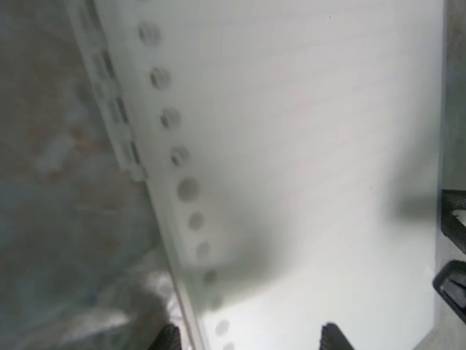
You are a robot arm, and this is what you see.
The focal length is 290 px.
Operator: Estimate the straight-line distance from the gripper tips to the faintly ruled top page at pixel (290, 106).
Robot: Distance from the claw tips to the faintly ruled top page at pixel (290, 106) is estimated at 7.3cm.
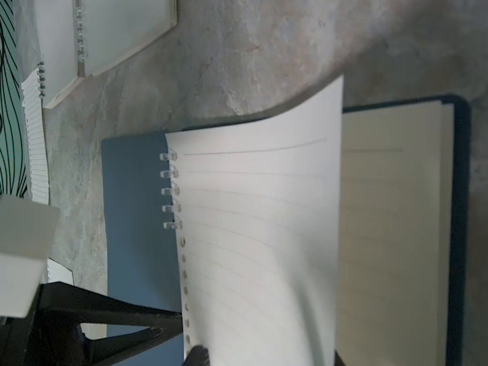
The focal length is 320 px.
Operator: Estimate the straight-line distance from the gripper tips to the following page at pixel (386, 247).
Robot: Distance from the claw tips to the following page at pixel (386, 247) is estimated at 5.7cm.
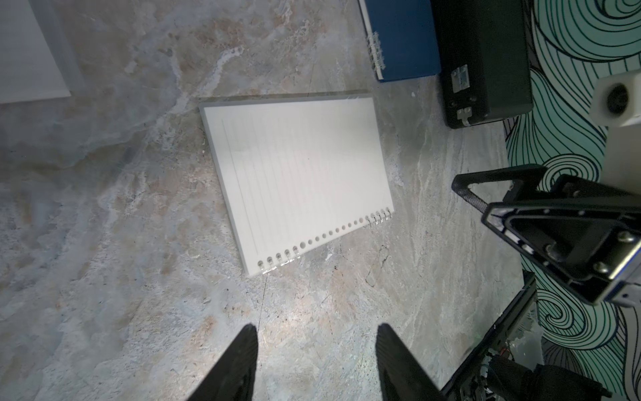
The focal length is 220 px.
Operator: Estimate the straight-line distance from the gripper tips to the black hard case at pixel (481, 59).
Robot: Distance from the claw tips to the black hard case at pixel (481, 59) is estimated at 43.4cm.
